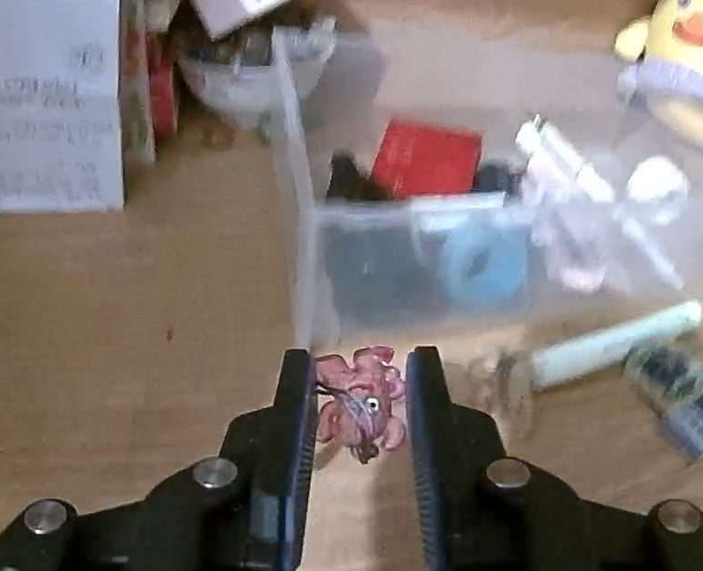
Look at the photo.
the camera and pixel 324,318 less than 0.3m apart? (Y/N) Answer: Y
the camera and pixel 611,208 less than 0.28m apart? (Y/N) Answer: Y
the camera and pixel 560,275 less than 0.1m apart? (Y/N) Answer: N
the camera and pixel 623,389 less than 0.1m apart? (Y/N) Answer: N
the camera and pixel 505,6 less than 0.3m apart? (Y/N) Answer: N
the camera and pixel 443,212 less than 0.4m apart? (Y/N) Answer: Y
